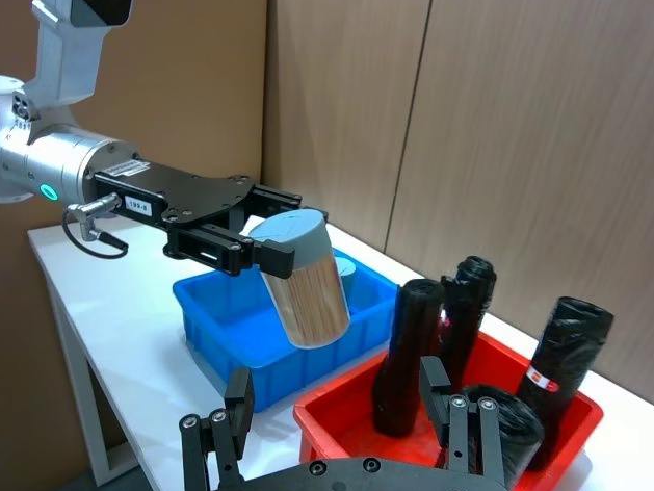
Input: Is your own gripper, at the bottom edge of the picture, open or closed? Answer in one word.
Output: Open
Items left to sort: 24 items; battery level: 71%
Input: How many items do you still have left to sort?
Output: There are 24 items left to sort.
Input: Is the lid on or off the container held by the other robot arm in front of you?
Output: The lid is on the container.
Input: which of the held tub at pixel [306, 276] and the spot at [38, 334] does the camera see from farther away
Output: the spot at [38, 334]
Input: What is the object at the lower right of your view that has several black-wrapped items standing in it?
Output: It is a red plastic bin.
